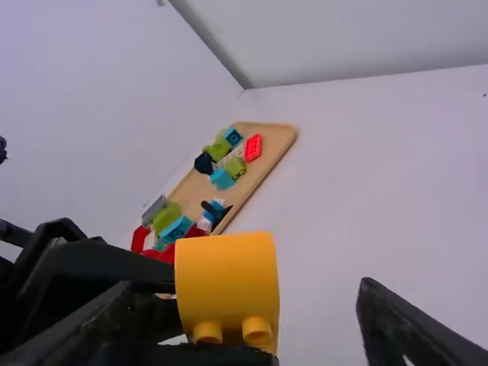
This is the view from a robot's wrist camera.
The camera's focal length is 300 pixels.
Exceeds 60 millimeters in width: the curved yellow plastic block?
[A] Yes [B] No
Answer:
B
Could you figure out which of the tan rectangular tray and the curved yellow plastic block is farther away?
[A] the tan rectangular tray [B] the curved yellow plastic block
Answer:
A
